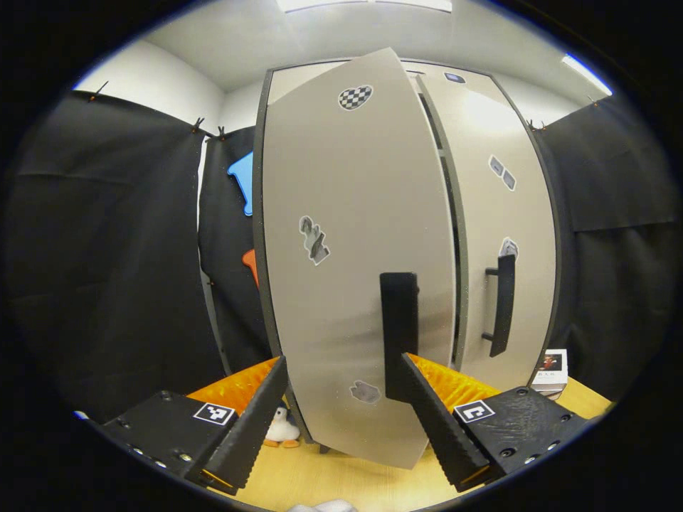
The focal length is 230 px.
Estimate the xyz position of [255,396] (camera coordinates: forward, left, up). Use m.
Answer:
(0.088, 0.043, -0.080)

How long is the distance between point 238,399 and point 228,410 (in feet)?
0.063

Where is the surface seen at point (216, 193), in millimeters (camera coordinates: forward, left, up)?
(958, 612, 352)

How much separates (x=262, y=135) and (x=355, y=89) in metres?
0.191

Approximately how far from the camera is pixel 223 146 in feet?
3.143

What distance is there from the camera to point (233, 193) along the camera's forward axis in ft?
3.171

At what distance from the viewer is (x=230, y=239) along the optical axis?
38.25 inches

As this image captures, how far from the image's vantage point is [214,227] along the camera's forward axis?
964mm

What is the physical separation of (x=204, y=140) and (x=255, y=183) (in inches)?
38.60

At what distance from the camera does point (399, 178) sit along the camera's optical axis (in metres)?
0.229

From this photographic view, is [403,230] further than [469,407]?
Yes

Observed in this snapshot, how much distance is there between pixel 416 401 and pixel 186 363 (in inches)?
42.32

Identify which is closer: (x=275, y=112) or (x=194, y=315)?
(x=275, y=112)

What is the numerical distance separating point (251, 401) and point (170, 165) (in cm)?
108.5

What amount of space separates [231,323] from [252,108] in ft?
5.302

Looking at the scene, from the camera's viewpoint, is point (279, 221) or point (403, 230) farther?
point (279, 221)

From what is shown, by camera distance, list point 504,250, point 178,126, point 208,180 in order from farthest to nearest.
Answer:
point 208,180 > point 178,126 > point 504,250

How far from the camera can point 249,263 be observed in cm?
97.5

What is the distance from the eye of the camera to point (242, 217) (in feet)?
3.186

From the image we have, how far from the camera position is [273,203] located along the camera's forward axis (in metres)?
0.326

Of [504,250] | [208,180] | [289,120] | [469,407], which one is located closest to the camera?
[469,407]

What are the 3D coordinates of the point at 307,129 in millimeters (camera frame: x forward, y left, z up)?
(286, 50, 213)

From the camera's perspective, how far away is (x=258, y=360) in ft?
3.285
